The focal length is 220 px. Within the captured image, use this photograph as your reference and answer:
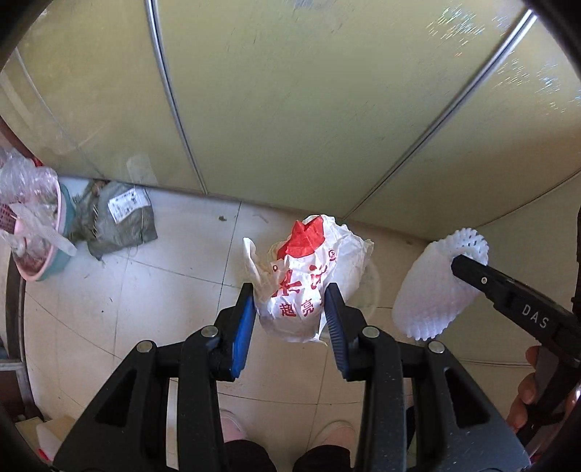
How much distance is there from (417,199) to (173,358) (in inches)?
17.70

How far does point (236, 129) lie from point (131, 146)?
0.240 metres

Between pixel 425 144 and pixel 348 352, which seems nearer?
pixel 348 352

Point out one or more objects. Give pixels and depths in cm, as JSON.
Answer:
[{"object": "pale tiled floor", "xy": [119, 312], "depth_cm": 42.9}, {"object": "grey labelled parcel", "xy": [114, 225], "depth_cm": 43.6}]

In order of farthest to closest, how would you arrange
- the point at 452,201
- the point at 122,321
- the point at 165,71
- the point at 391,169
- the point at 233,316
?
1. the point at 122,321
2. the point at 452,201
3. the point at 391,169
4. the point at 165,71
5. the point at 233,316

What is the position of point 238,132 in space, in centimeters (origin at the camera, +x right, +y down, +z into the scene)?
(-7.7, -14.9, 29.7)

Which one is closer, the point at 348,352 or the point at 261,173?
the point at 348,352

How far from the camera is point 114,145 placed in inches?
12.70

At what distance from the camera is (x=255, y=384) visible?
1.466 feet

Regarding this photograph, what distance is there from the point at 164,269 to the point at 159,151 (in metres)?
0.288

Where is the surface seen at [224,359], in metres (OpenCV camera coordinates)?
(-0.023, 0.043, 0.065)

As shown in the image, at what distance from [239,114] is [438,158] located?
291mm

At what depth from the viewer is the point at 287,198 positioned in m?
0.487

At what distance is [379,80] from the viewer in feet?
0.588

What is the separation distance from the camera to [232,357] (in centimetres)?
6.6

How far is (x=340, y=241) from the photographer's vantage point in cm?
11.7

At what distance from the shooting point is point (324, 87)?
205 millimetres

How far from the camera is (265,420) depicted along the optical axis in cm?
41.9
